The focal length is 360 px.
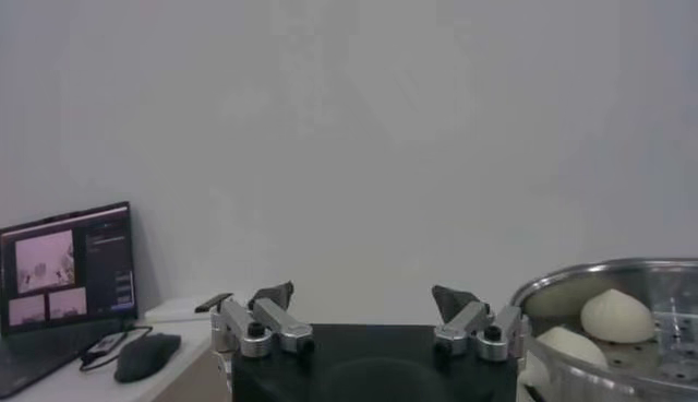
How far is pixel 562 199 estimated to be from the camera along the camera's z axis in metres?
0.624

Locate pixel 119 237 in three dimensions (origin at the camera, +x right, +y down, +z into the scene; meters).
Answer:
(-0.507, 0.077, 0.780)

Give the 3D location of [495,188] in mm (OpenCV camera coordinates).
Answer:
(262, -25, 646)

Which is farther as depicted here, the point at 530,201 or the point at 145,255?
the point at 145,255

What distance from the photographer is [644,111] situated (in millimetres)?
580

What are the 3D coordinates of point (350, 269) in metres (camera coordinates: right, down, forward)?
(0.000, 0.132, 0.715)

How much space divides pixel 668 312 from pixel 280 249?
0.616 metres

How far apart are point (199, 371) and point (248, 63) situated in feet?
1.874

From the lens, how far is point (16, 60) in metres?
0.832

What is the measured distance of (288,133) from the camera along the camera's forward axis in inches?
28.35

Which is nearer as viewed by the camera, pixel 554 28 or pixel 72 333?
pixel 554 28

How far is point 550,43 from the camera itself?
0.609 m

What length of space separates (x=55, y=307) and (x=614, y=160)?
1167mm

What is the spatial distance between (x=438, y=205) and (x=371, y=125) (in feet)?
0.653

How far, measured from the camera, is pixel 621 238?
60.7cm

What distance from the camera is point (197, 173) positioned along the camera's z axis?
2.512ft

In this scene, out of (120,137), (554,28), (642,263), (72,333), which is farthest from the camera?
(120,137)

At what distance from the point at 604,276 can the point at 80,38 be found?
1.101 m

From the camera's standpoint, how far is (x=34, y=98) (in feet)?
2.731

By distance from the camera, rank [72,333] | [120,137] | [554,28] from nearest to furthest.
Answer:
1. [554,28]
2. [72,333]
3. [120,137]

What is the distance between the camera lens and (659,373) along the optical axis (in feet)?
1.195

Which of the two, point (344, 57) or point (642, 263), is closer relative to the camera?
point (642, 263)

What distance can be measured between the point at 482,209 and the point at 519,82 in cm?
23.0
